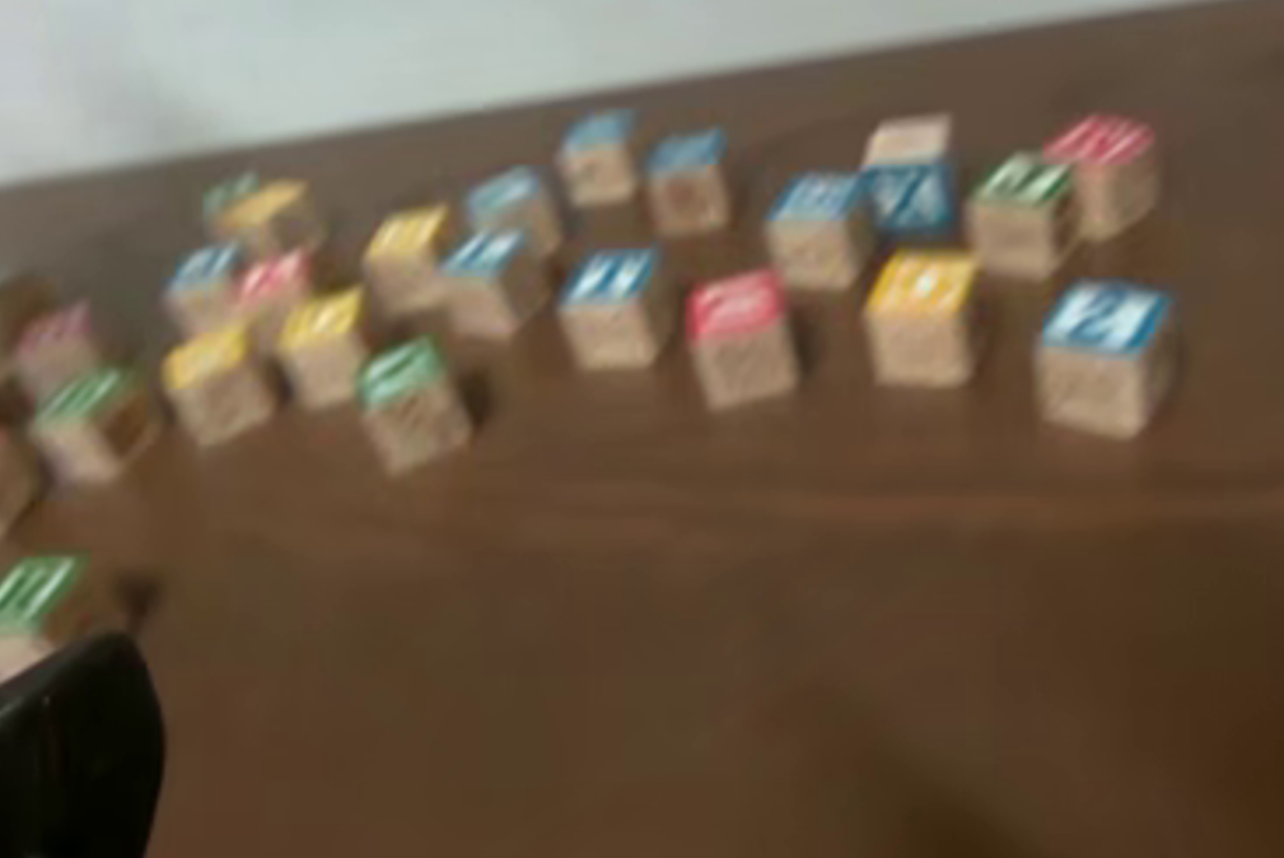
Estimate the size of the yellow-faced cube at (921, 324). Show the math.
Actual size: about 4.2 cm
Edge pixels: (921, 253), (921, 383)
Apparent size = 383 - 253 = 130 px
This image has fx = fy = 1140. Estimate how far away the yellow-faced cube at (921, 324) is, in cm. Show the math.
Distance = focal length * actual size / apparent size = 1140 * 4.2 / 130 = 36.8 cm
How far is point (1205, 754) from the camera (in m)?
0.25
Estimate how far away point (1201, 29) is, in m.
0.53
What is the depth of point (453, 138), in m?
0.65
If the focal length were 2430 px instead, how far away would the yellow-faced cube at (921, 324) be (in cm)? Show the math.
Distance = focal length * actual size / apparent size = 2430 * 4.2 / 130 = 78.5 cm
